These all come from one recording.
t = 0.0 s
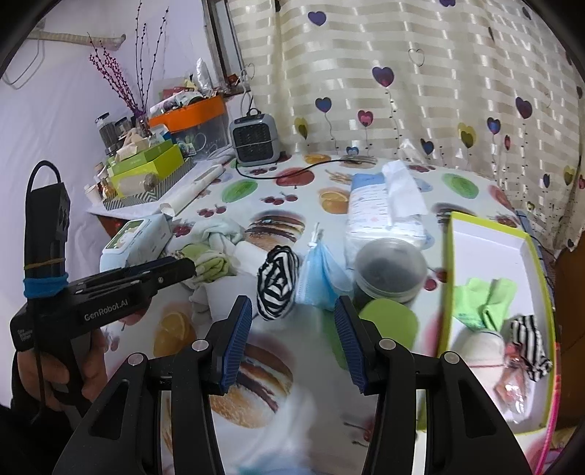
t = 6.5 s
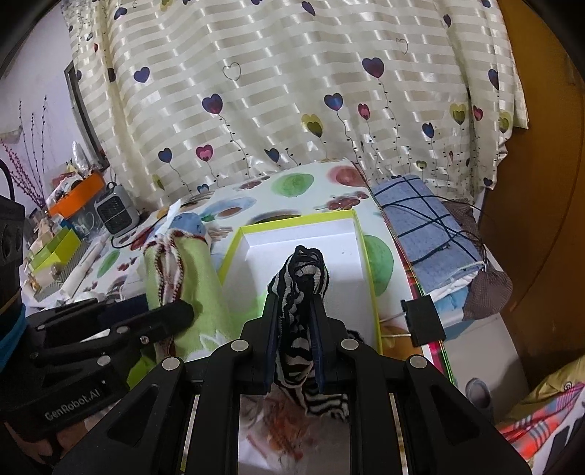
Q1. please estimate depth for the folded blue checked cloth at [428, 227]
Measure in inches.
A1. 19.1 inches

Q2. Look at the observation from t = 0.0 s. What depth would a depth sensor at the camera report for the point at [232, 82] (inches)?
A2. 26.5 inches

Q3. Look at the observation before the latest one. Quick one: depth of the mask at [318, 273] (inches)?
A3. 9.1 inches

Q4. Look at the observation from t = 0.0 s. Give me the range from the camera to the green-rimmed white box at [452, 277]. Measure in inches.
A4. 7.5 inches

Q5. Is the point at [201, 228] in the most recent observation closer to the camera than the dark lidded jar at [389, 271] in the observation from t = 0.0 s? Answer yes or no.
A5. No

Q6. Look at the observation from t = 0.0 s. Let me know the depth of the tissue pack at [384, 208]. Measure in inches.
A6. 9.0 inches

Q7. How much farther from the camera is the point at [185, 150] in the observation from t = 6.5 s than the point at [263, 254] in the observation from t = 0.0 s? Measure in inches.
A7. 11.2 inches

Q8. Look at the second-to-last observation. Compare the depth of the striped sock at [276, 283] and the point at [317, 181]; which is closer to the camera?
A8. The striped sock at [276, 283]

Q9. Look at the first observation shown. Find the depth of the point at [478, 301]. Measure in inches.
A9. 7.0 inches

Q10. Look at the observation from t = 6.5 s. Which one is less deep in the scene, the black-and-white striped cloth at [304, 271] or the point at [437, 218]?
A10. The black-and-white striped cloth at [304, 271]

